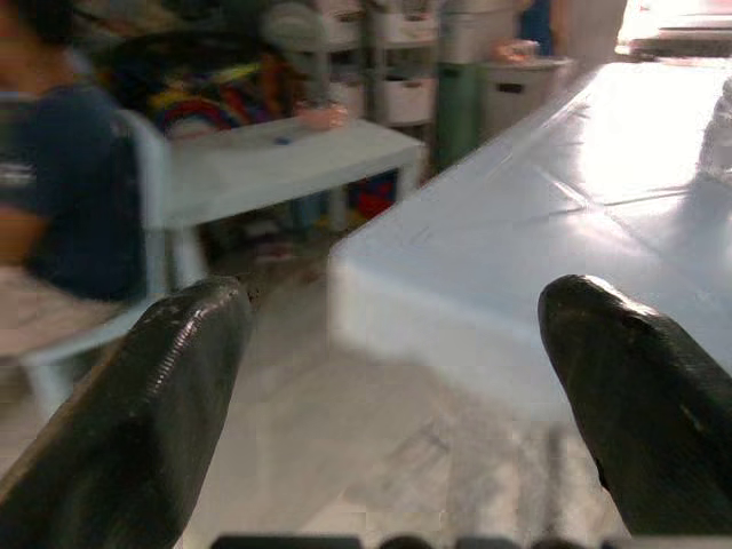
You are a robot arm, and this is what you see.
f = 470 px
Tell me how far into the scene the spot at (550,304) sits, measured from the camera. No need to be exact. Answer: ~98 millimetres.
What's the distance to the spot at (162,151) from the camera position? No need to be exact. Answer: ~880 millimetres.
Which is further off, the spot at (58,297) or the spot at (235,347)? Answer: The spot at (58,297).
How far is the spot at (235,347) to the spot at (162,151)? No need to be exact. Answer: ~901 millimetres.
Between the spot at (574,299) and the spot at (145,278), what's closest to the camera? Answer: The spot at (574,299).
